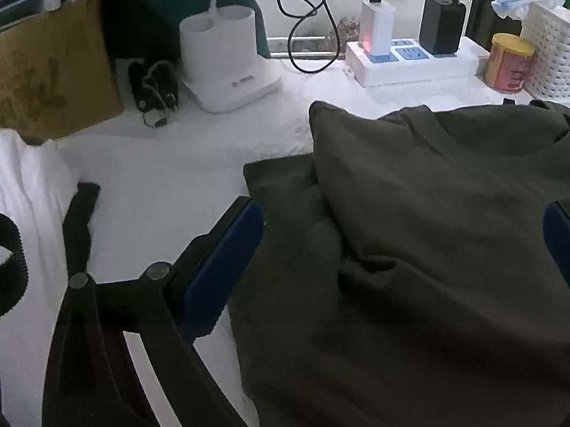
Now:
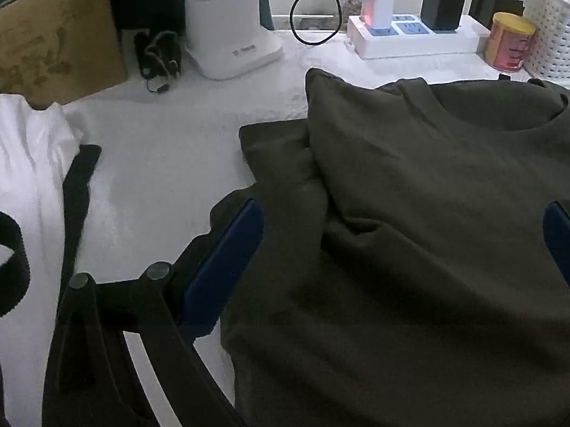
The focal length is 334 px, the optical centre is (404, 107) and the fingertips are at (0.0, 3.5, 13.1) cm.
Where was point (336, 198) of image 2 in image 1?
[349, 237]
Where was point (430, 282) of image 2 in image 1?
[447, 317]
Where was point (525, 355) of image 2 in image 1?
[541, 380]
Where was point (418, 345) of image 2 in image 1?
[439, 379]
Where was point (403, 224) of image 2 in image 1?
[417, 260]
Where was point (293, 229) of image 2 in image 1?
[308, 270]
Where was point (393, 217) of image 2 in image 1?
[406, 253]
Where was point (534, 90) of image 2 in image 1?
[538, 113]
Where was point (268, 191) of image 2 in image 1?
[279, 230]
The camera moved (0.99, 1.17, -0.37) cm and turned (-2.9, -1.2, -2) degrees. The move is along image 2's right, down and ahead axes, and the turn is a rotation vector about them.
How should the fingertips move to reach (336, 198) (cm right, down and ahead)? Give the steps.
In image 1: (349, 237)
Lens distortion: too large to triangulate
Depth ~ 19.9 cm
Right of the camera ~ -4.2 cm
Down from the camera ~ 5.7 cm
Offset = (right, down, depth) - fingertips = (-4.2, 5.7, 19.9) - (0.0, 3.5, 13.1) = (-4.2, 2.2, 6.8) cm
Between the fingers? no
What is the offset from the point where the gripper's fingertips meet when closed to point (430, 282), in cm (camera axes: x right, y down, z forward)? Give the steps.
In image 1: (447, 317)
Lens distortion: too large to triangulate
Depth ~ 16.5 cm
Right of the camera ~ 1.4 cm
Down from the camera ~ 9.7 cm
Offset = (right, down, depth) - fingertips = (1.4, 9.7, 16.5) - (0.0, 3.5, 13.1) = (1.4, 6.2, 3.4) cm
Between the fingers? no
